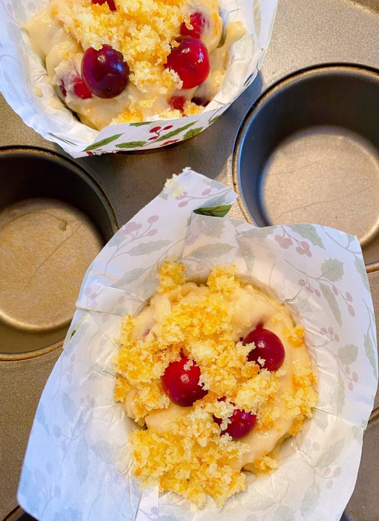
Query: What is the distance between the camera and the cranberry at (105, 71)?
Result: Looks like 20.2 centimetres.
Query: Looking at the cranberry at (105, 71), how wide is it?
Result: Probably around 1.6 centimetres.
